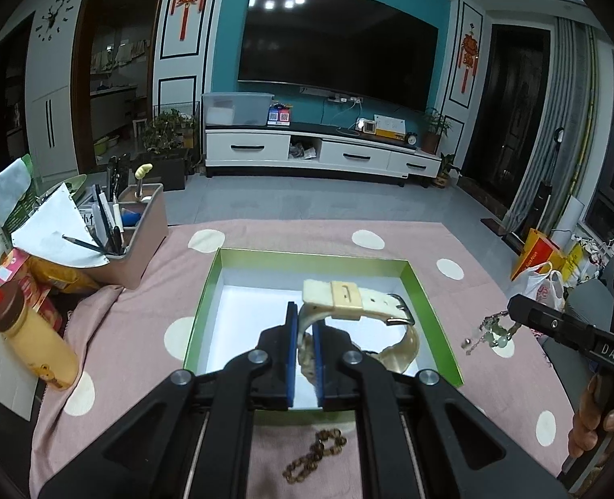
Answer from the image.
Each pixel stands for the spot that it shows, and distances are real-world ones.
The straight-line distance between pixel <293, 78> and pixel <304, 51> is 0.8 ft.
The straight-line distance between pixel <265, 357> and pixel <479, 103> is 10.3 ft.
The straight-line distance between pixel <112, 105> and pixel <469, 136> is 14.2 ft.
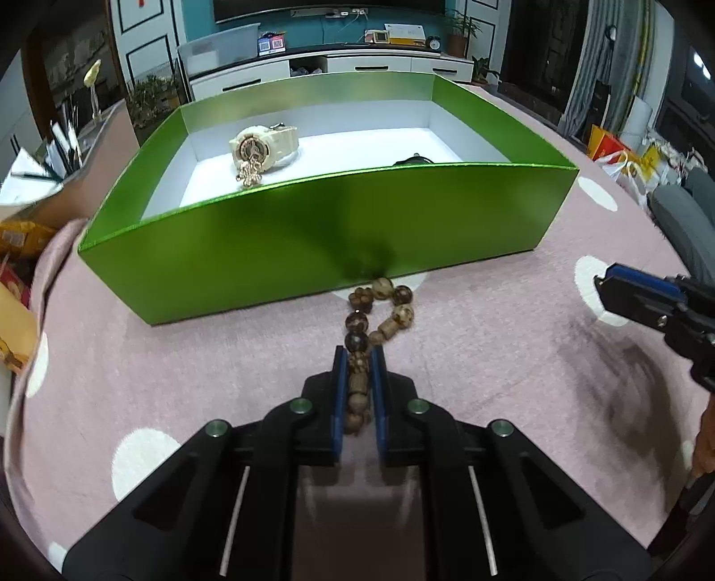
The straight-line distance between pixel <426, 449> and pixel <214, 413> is 0.3 ft.
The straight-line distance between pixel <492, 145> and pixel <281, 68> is 5.4 ft.
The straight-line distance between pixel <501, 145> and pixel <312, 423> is 0.7 ft.
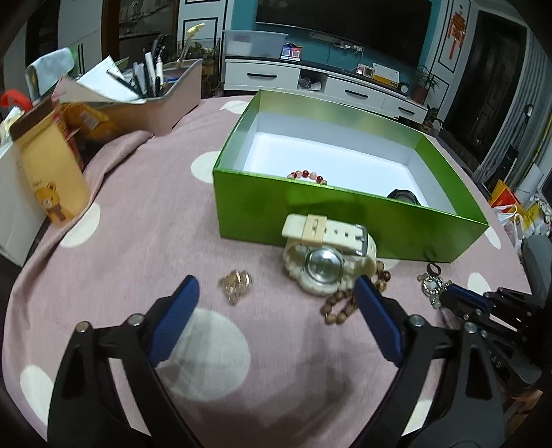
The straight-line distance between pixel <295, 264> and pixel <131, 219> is 0.5 ft.
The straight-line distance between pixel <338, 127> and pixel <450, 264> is 0.8 ft.
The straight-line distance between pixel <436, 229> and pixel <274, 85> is 5.7 ft.
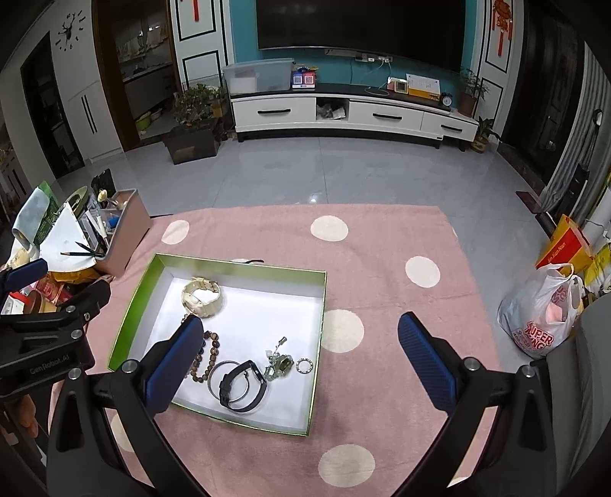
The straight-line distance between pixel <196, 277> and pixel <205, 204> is 3.2 ft.
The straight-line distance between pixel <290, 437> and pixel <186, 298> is 0.8 ft.
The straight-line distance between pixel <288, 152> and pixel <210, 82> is 3.1 ft.
